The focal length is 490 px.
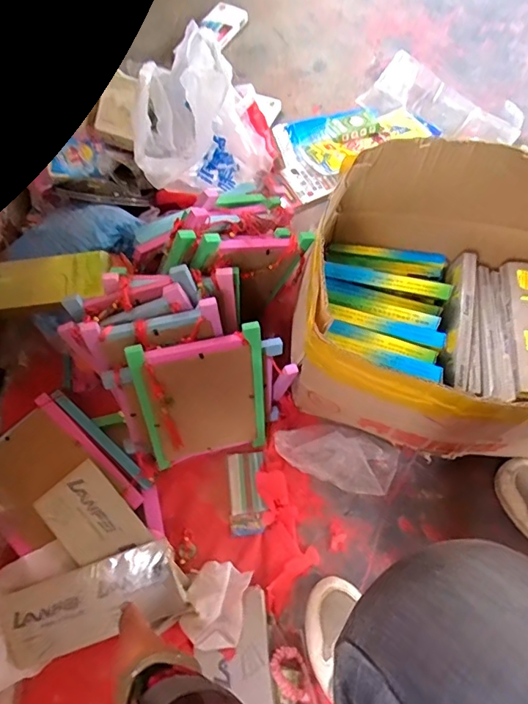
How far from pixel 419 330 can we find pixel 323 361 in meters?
0.18

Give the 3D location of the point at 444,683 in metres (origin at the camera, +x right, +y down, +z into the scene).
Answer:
(0.076, 0.141, 0.206)

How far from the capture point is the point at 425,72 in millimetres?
1031

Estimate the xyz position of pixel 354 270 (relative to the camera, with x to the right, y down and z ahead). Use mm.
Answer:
(126, -113, 675)

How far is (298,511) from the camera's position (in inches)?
26.39

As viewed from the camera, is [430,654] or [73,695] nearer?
[430,654]

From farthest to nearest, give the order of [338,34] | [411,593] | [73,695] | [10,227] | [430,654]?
[338,34], [10,227], [73,695], [411,593], [430,654]

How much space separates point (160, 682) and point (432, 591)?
0.27 m

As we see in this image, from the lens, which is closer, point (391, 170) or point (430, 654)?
point (430, 654)

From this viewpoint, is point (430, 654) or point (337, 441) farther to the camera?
point (337, 441)

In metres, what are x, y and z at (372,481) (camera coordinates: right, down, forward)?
(0.149, 0.179, 0.671)

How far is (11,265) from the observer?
26.46 inches

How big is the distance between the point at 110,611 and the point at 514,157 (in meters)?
0.74

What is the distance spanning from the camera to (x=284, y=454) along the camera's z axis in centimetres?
67.4

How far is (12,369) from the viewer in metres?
0.77

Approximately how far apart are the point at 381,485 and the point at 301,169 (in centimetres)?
61.4

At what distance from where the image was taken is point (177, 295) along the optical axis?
21.81 inches

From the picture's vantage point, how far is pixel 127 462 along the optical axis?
2.221ft

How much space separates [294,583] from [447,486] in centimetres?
25.0

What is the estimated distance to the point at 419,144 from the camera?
0.61 metres

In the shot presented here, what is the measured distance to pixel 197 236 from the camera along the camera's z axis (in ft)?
1.86

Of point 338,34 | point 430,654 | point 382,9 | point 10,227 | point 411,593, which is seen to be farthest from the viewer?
point 382,9

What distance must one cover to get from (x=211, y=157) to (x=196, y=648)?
73.0cm
